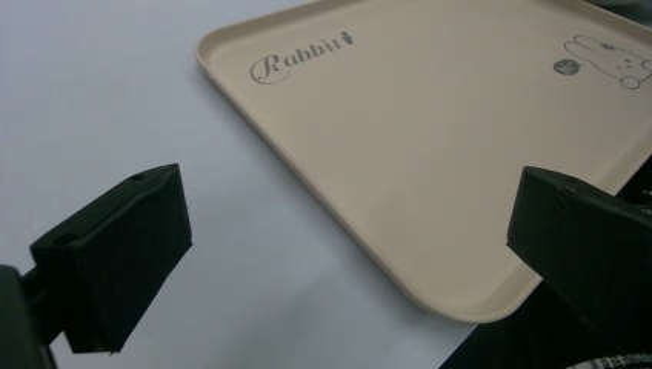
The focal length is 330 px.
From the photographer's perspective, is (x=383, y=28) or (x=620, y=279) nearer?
(x=620, y=279)

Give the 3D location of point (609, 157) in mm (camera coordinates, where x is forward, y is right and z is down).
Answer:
(224, 192, -18)

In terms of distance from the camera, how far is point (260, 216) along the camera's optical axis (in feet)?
0.58

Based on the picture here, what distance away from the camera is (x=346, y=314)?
149mm

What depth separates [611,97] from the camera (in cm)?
26.4

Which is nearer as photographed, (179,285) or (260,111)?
(179,285)

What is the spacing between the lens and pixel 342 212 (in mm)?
171

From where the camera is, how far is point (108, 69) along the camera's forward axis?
23.6 cm

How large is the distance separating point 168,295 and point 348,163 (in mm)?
116

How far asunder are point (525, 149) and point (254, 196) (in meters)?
0.18

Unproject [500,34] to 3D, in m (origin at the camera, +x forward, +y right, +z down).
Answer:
(0.310, 0.163, -0.141)

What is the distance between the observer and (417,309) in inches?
6.03

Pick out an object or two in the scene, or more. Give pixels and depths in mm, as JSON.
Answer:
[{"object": "tray", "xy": [429, 154], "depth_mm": 210}]

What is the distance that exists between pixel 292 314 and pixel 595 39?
37.9 centimetres

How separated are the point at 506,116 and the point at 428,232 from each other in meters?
0.12

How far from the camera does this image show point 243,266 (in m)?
0.16

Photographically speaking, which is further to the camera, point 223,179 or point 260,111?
point 260,111

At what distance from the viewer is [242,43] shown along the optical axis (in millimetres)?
264
